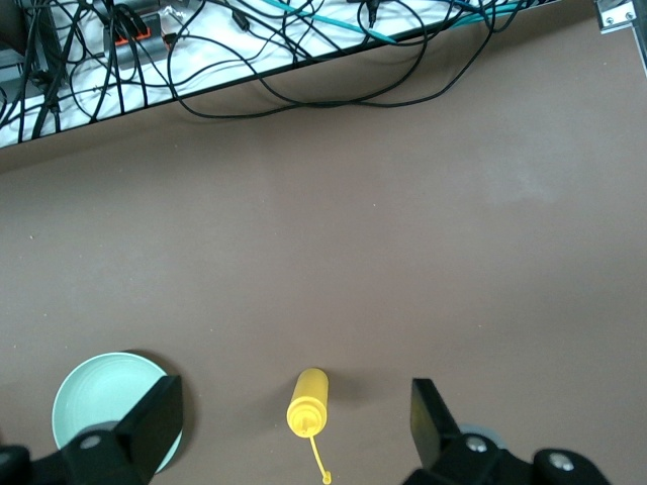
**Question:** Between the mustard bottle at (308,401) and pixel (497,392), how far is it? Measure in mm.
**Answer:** I get 321 mm.

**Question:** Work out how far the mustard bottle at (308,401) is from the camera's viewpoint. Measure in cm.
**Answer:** It's about 45.2 cm away.

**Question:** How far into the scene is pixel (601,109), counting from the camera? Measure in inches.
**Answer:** Approximately 23.9 in.

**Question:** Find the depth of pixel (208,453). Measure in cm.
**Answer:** Pixel (208,453) sits about 60.3 cm away.

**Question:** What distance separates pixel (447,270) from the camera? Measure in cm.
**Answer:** Around 60.2 cm.

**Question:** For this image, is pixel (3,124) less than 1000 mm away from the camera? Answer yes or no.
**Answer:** yes

